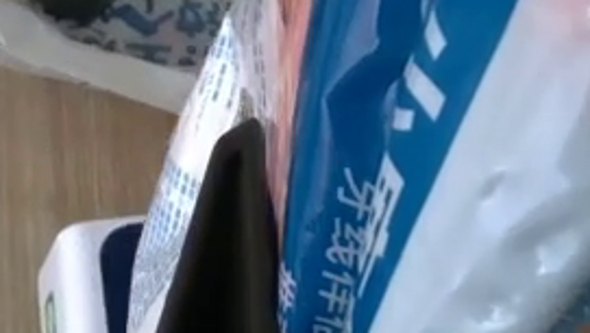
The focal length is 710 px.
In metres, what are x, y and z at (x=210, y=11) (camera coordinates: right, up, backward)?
(-0.043, 0.077, -0.354)

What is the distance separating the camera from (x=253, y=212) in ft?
0.29

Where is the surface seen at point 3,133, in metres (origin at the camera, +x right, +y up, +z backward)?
(-0.123, 0.014, -0.288)

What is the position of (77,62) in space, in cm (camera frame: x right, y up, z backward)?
(-7.9, 3.8, -25.1)

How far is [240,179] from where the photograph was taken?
0.09m

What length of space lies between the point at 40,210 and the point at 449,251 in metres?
0.25

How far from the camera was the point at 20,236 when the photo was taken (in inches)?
10.67

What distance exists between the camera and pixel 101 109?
1.017ft

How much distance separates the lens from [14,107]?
0.29 meters

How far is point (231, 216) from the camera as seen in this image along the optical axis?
0.294 feet

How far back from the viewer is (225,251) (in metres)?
0.09

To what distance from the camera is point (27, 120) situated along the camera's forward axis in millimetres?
295

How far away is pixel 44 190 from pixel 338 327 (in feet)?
0.79

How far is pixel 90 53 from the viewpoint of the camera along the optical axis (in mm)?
261
